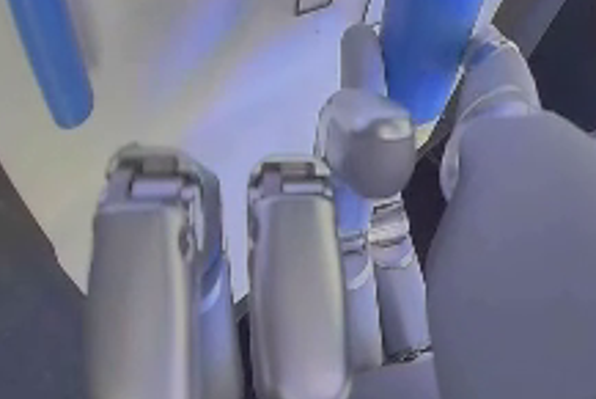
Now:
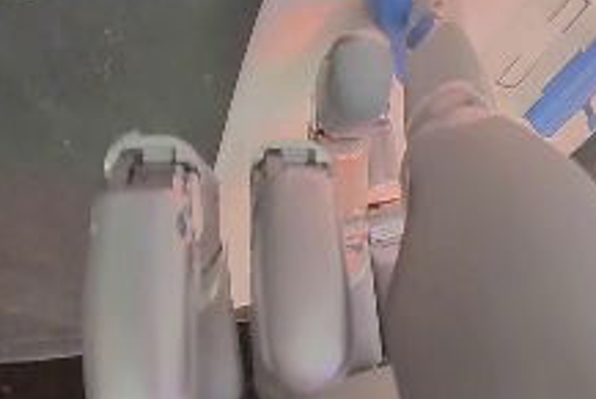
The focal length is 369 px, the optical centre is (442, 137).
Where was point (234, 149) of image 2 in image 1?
[65, 240]
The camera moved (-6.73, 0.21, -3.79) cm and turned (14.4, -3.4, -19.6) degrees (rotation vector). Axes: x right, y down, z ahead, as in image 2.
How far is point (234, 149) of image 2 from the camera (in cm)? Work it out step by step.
Match in image 1: (65, 240)
Lens distortion: too large to triangulate
Depth by eye ≈ 14.5 cm
